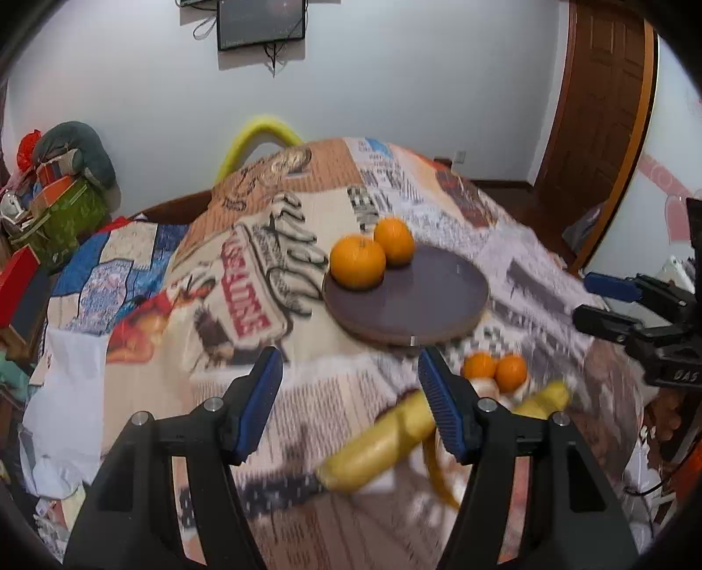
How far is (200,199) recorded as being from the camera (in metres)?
0.710

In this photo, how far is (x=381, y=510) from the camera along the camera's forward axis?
0.146m

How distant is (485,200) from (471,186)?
0.056 m

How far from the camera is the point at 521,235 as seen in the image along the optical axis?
0.432 metres

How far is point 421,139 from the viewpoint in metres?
1.450

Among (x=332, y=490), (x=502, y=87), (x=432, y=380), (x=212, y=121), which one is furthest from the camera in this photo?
(x=502, y=87)

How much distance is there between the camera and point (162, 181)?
44.20 inches

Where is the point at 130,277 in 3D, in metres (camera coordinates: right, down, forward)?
(-0.610, -0.016, 0.556)

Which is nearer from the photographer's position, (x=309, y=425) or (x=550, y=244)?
(x=309, y=425)

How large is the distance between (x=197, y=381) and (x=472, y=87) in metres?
1.890

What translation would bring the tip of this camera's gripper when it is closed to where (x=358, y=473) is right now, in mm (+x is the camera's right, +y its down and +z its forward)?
(5, 93, 18)

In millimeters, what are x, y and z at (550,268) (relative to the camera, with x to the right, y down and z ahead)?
(333, -24, 363)

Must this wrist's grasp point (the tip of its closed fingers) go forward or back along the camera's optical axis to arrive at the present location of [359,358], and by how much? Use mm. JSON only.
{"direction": "forward", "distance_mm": 117}

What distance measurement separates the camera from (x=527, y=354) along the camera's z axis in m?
0.243

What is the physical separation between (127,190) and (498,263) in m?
1.698

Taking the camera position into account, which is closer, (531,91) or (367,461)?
(367,461)

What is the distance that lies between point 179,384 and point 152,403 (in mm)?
49

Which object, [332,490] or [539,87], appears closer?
[332,490]

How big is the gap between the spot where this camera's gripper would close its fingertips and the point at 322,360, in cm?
12.0

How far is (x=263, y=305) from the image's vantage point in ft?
0.954

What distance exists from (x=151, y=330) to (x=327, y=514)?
0.276 metres

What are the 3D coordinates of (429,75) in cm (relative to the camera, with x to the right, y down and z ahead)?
(43.5, -116.8, 114.0)

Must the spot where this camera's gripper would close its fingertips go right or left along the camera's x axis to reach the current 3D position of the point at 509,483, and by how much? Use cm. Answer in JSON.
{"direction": "right", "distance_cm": 3.8}

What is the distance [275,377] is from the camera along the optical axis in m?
0.105

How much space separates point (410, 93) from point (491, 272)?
4.476 ft

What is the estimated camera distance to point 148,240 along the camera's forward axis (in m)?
0.648

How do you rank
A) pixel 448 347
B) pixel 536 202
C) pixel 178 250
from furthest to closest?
pixel 536 202 → pixel 178 250 → pixel 448 347
